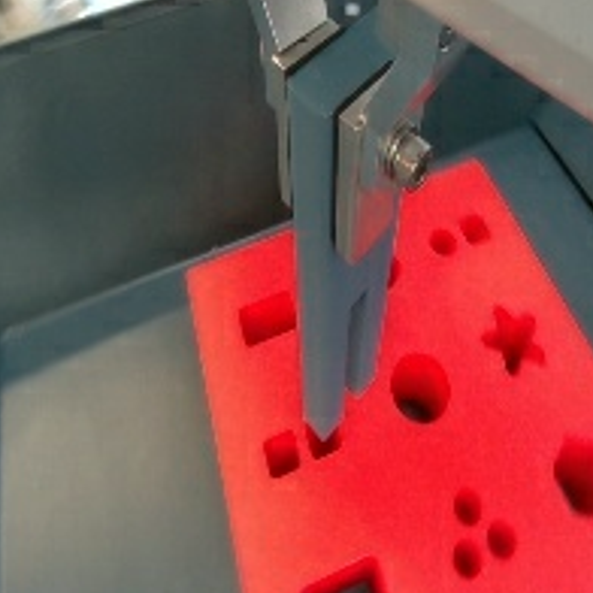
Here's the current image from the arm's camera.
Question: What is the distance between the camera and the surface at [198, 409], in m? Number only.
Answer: 0.338

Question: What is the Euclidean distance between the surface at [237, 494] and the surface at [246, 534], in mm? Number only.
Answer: 17

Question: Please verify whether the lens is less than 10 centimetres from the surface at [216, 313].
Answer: no

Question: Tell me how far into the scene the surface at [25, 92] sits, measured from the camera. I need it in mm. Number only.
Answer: 302

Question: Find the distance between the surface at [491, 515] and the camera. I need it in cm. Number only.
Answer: 24.7

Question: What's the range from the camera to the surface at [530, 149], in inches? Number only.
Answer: 17.0

